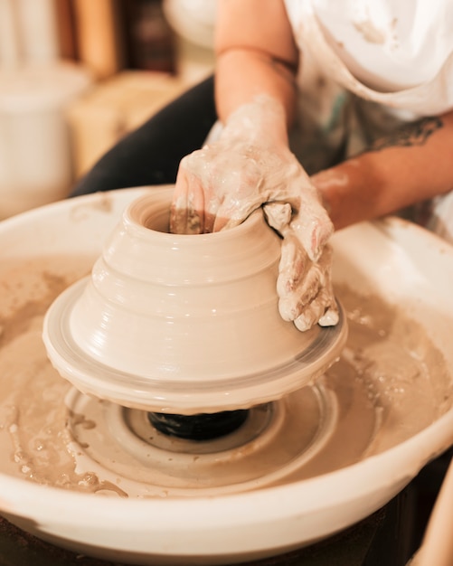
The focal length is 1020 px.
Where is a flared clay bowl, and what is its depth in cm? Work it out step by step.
Pixel: (184, 318)
Opposite edges: (54, 305), (344, 337)
Apparent size = √((344 - 54)² + (337 - 305)²) = 292 px
Physical size ≈ 27.0 cm
Distance from the camera = focal length × physical size / apparent size = 1020 × 27.0 / 292 = 94.3 cm
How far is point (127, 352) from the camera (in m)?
0.945
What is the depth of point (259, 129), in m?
1.085
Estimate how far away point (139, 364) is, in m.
0.938
